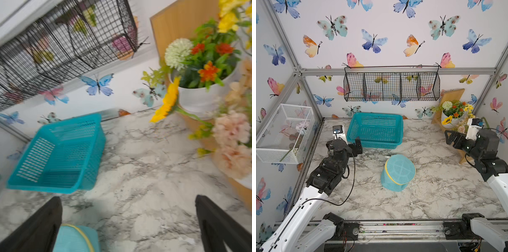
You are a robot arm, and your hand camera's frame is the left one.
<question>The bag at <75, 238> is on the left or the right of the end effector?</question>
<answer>left</answer>
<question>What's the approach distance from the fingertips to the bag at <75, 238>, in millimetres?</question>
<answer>~99 mm</answer>
